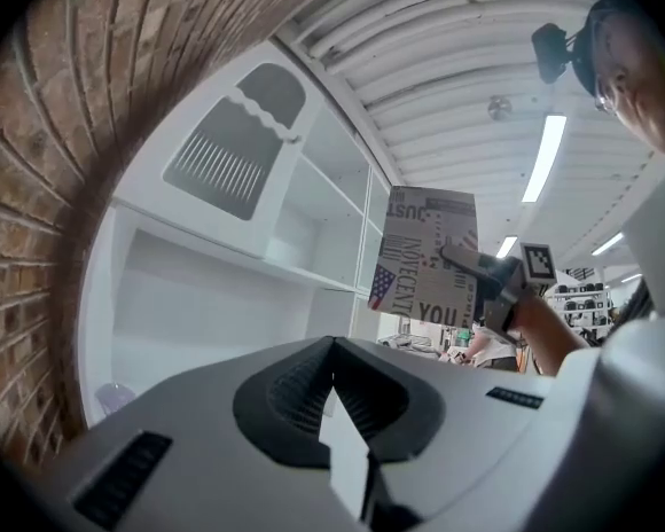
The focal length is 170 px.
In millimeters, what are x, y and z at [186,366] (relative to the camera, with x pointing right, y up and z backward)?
(-475, -338, -424)

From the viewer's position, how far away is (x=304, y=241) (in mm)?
780

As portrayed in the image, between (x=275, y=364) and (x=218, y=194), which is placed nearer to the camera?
(x=275, y=364)

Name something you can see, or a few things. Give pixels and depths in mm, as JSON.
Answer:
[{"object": "book", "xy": [427, 255], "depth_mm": 268}, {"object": "shelves", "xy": [306, 209], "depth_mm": 727}]

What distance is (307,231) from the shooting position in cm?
79.3

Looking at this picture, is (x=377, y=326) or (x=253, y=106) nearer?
(x=253, y=106)

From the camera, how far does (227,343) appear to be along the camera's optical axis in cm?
54.3

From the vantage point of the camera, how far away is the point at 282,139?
362 millimetres

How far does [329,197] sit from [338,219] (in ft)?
0.542

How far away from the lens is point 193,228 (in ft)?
0.774

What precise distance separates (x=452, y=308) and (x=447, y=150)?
209.1 cm

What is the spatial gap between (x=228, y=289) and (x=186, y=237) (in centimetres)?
30.7

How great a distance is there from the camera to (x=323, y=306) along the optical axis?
2.382 ft

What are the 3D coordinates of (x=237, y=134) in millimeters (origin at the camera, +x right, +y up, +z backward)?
(-201, 276, -281)

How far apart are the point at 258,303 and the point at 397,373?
66.1 centimetres

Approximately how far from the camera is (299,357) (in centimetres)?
8.5

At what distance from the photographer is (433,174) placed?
1862 millimetres

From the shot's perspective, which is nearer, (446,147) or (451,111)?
(451,111)
